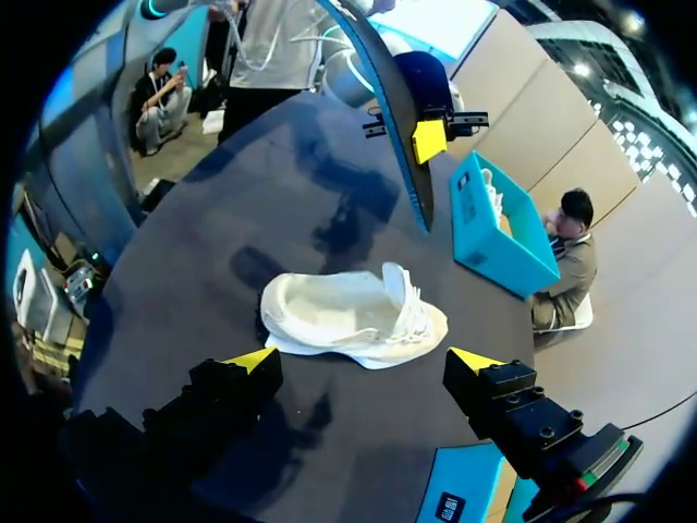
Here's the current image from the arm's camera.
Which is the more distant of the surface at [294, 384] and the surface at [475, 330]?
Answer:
The surface at [475, 330] is further.
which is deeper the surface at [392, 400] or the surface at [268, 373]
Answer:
the surface at [392, 400]
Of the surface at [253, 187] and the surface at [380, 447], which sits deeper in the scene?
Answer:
the surface at [253, 187]
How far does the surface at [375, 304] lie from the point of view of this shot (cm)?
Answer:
About 28.9 cm.
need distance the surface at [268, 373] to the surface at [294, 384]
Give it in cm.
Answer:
It comes to 22.5 cm.
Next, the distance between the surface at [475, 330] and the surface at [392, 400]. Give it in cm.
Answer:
About 24.3 cm.
